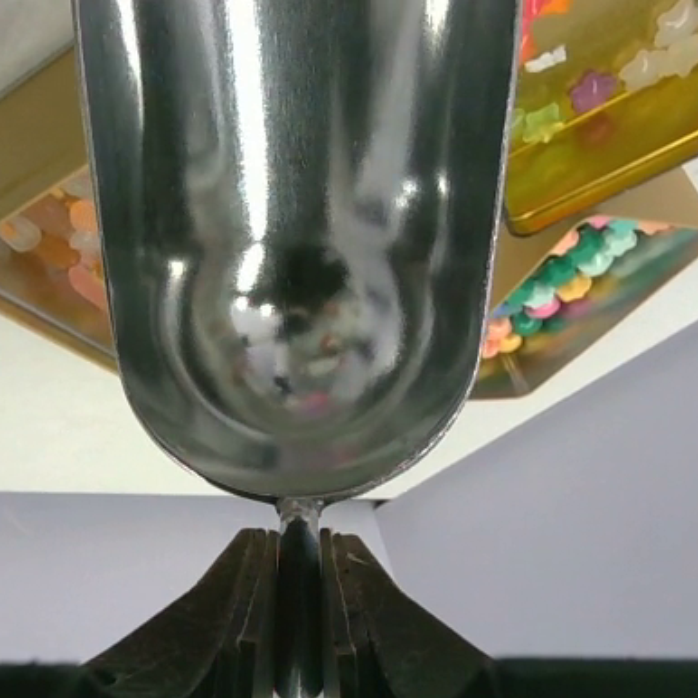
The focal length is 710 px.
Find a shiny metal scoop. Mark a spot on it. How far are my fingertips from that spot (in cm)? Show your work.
Where the fingertips would meet: pixel (288, 521), depth ≈ 14.9 cm
Shiny metal scoop: pixel (299, 154), depth ≈ 9.8 cm
Forward = object depth − fingertip depth = 9.8 − 14.9 = -5.1 cm
Right of the fingertips ≈ 0.3 cm
Down from the fingertips ≈ -5.7 cm
Total distance = √(forward² + right² + down²) = √((-5.1)² + 0.3² + (-5.7)²) = 7.7 cm
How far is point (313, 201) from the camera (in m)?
0.10
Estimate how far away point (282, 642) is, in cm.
10.9
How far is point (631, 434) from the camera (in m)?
0.68
